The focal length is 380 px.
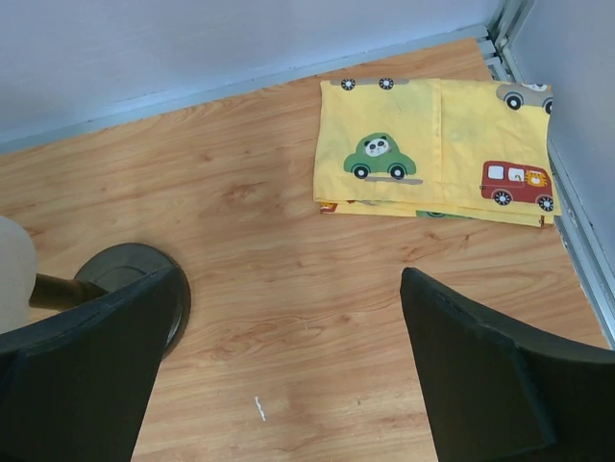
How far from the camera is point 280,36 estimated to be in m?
0.49

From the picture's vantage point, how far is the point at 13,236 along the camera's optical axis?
251 millimetres

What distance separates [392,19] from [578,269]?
396 mm

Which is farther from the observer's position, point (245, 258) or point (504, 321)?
point (245, 258)

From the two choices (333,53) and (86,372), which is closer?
(86,372)

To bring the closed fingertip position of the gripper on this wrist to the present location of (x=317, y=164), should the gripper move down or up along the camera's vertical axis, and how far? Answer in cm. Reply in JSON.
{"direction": "up", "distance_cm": 10.1}

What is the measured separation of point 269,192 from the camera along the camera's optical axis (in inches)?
19.07

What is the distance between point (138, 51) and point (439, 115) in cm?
39.0

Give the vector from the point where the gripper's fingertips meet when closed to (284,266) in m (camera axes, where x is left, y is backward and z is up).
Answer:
(0.018, -0.305, -0.026)

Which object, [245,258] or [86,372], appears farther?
[245,258]

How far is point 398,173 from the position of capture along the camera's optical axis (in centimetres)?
46.2

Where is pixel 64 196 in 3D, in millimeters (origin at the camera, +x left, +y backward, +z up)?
(334, -516, 44)

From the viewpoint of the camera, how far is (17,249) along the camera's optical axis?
246 millimetres

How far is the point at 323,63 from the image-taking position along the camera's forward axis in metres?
0.54

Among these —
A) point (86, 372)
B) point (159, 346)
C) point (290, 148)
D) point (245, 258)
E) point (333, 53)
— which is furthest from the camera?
point (333, 53)

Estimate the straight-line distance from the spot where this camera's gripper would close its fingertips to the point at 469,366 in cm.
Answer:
7.6

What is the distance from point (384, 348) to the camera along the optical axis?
414 mm

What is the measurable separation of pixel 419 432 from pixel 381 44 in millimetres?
504

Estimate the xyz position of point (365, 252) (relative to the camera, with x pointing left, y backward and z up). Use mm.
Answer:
(-73, -448, -29)

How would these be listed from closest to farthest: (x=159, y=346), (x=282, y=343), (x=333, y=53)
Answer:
1. (x=159, y=346)
2. (x=282, y=343)
3. (x=333, y=53)

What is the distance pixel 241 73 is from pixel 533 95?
39.3 centimetres

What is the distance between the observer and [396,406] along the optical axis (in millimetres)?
396

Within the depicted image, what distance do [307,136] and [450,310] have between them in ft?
1.40

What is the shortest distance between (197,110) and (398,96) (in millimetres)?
280

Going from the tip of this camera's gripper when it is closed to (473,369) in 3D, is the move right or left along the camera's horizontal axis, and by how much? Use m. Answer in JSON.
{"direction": "right", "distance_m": 0.047}

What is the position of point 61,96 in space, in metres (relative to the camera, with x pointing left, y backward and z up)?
(0.337, -0.511, 0.182)

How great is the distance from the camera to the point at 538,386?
64mm
